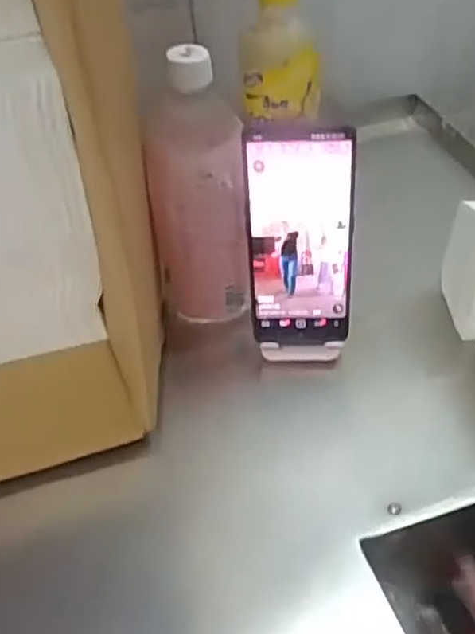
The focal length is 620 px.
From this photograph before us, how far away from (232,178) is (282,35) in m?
0.130

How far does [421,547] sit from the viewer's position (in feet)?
1.581

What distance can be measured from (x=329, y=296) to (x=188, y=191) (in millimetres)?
129

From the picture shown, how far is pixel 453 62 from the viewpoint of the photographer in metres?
0.782

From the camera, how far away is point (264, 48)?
1.699ft

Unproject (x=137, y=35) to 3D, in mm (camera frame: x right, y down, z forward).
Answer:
(-92, -262, 658)

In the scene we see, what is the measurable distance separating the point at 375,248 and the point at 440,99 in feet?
1.041

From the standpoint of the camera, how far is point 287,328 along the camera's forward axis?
497 millimetres

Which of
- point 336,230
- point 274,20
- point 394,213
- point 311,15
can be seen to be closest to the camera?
point 336,230

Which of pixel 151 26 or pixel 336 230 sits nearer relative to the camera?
pixel 336 230

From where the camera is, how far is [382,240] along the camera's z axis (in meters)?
0.595

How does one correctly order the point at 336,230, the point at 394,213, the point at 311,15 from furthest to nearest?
the point at 311,15 > the point at 394,213 > the point at 336,230

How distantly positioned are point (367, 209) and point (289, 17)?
0.189 m

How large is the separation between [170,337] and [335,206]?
0.649 feet

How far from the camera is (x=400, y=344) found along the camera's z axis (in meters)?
0.515

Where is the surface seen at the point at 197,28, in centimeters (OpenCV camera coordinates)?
(-3.5, -27.9, 67.9)

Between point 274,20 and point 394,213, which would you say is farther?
point 394,213

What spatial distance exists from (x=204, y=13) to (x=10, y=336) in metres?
0.378

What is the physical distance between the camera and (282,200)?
453mm

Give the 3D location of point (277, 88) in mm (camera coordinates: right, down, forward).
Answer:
(35, -176, 532)

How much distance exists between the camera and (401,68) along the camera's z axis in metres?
0.764

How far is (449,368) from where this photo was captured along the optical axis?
1.629 ft
